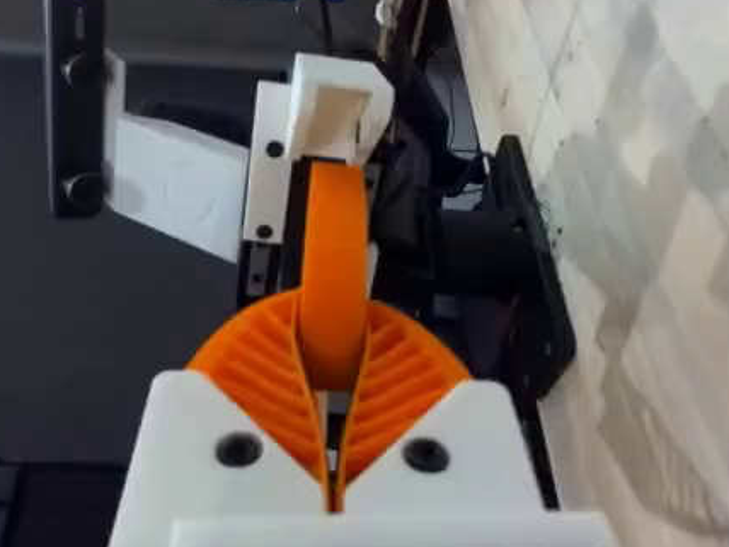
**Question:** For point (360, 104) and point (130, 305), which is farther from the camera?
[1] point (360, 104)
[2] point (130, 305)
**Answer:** 2

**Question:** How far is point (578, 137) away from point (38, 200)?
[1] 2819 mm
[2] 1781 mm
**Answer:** 1

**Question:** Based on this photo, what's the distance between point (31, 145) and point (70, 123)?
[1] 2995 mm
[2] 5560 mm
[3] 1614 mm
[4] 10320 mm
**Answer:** 1

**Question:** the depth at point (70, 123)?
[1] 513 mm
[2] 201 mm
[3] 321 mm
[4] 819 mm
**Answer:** 3

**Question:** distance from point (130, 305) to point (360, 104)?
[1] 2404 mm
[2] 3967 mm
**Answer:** 1

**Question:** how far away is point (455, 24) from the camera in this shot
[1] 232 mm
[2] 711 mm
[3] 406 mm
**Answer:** 2

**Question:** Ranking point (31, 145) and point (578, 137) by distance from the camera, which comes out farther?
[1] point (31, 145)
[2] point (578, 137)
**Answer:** 1

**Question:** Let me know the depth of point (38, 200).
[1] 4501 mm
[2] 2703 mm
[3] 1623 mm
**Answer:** 2

